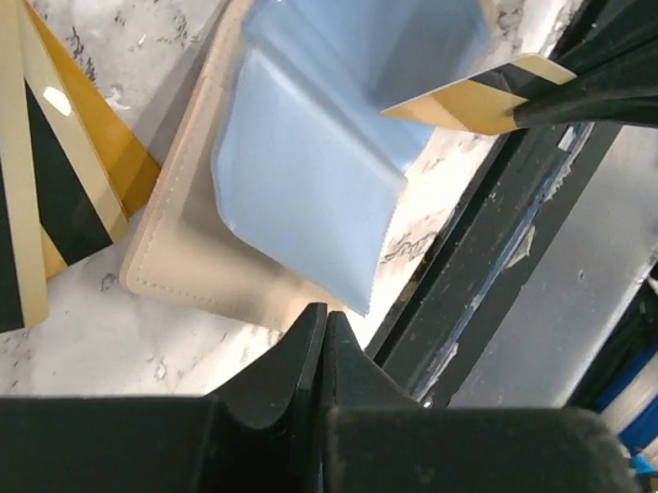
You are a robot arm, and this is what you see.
Input: Looking at this photo, what's the depth of point (23, 52)?
[1] 0.104 metres
[2] 0.051 metres
[3] 0.212 metres
Output: 1
Input: What's the distance to point (621, 299) from the camera position?
[1] 0.664 metres
[2] 2.635 metres
[3] 1.323 metres
Output: 1
Input: From the camera's point of view, which is nearer: point (320, 394) or point (241, 162)?
[1] point (241, 162)
[2] point (320, 394)
Output: 2
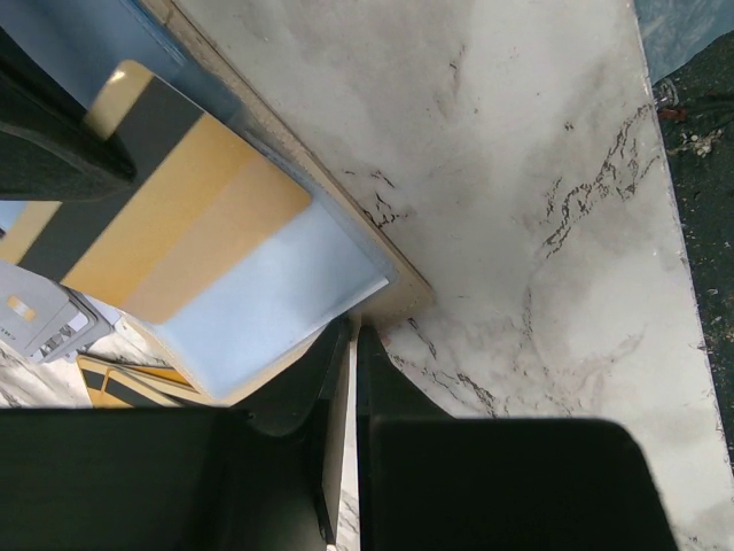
Input: Looking at this photo, what's the depth of point (156, 349)?
[1] 0.101 metres
[2] 0.057 metres
[3] 0.323 metres
[4] 0.181 metres
Output: 4
Input: What's the distance to point (142, 358) from the camera position?
[1] 0.188 metres
[2] 0.366 metres
[3] 0.097 metres
[4] 0.050 metres
Output: 1
Input: From the camera's point of view, which is nearer: point (481, 268) or point (40, 333)?
[1] point (481, 268)
[2] point (40, 333)
Output: 1
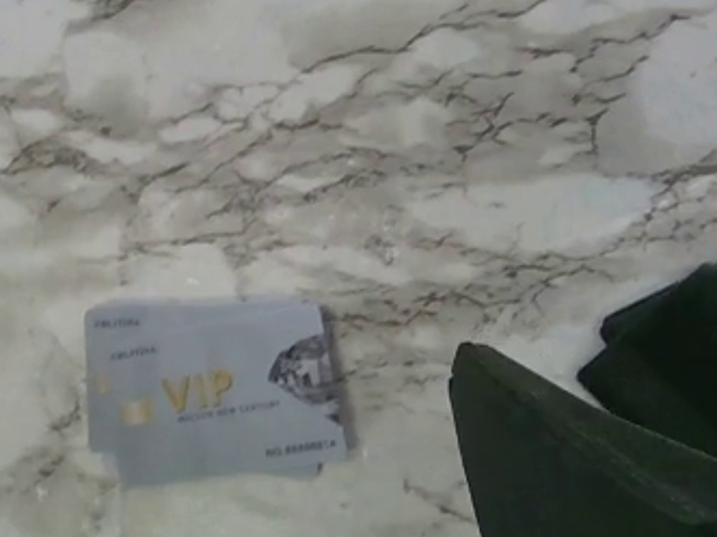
Input: Looking at this photo, what's the depth of point (670, 186)?
[1] 0.531 metres
[2] 0.279 metres
Output: 2
Input: What's the distance to point (273, 188) from the camera position?
[1] 0.503 metres
[2] 0.184 metres
[3] 0.304 metres
[4] 0.111 metres
Output: 3
Input: From the camera's point of view, which is nearer: point (646, 363) or point (150, 9)?
[1] point (150, 9)
[2] point (646, 363)
Output: 2
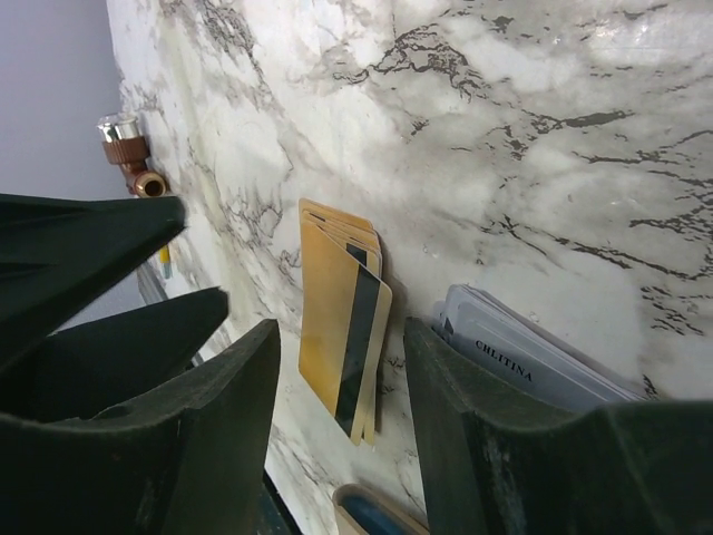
Input: Looking at this photo, what's the depth of point (570, 427)?
[1] 0.077 metres
[2] 0.040 metres
Output: 2
Input: What's the distance to point (254, 465) from the camera position?
[1] 0.108 metres
[2] 0.324 metres
[3] 0.187 metres
Output: 1
Input: From the camera's point of view, which is nearer: point (364, 506) or point (279, 449)?
[1] point (279, 449)
[2] point (364, 506)
Output: 2
